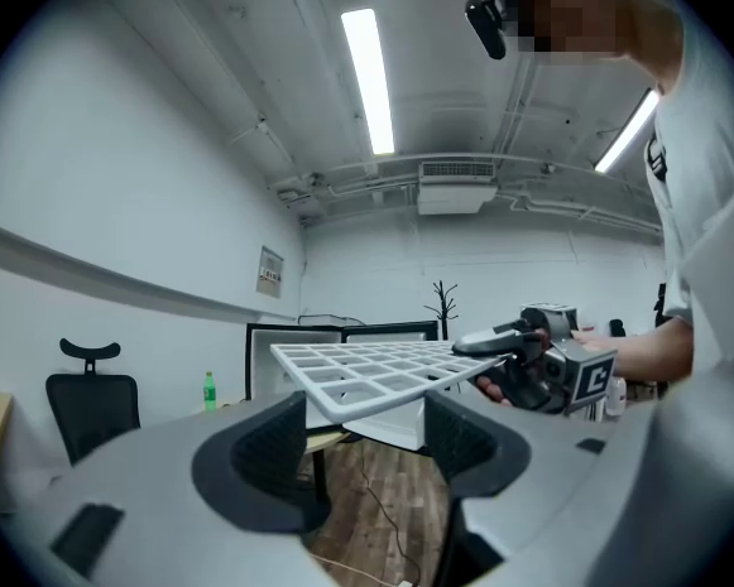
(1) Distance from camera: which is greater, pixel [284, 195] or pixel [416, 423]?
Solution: Pixel [284, 195]
